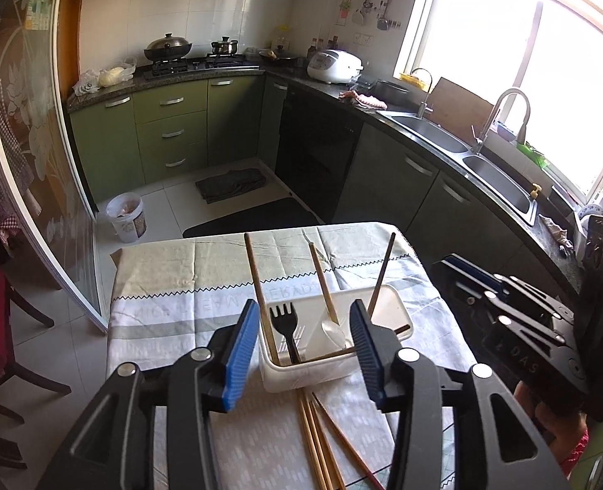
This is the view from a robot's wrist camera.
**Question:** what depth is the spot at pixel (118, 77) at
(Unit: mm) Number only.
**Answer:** 993

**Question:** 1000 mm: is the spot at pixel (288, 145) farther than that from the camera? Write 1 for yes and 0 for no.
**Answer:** 1

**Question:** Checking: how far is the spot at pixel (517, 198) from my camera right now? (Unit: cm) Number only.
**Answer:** 85

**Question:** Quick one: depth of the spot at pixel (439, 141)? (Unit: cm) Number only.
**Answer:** 107

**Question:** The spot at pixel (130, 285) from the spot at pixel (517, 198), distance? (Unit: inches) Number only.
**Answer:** 55

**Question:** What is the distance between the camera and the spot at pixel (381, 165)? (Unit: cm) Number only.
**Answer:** 102

